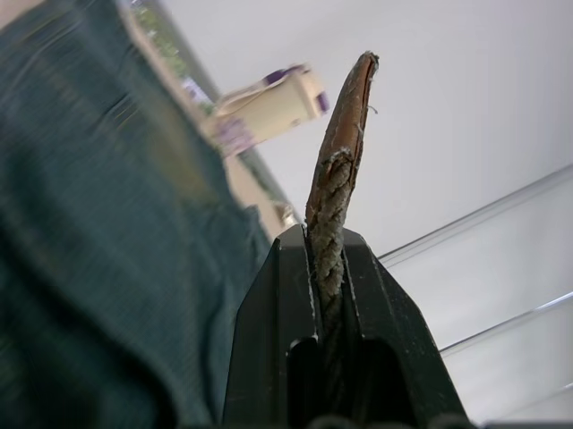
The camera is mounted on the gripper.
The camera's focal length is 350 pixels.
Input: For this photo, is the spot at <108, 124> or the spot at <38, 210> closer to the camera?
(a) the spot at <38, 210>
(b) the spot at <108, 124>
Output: a
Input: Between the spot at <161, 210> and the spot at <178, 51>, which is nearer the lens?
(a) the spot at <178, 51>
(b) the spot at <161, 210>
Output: b
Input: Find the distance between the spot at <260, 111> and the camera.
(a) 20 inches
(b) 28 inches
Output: a
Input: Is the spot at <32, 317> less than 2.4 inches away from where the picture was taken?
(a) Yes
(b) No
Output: b
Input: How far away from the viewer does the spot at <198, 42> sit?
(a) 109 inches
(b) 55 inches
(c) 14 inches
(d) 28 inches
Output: d
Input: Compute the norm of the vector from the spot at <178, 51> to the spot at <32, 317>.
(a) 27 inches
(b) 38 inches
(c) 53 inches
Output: a
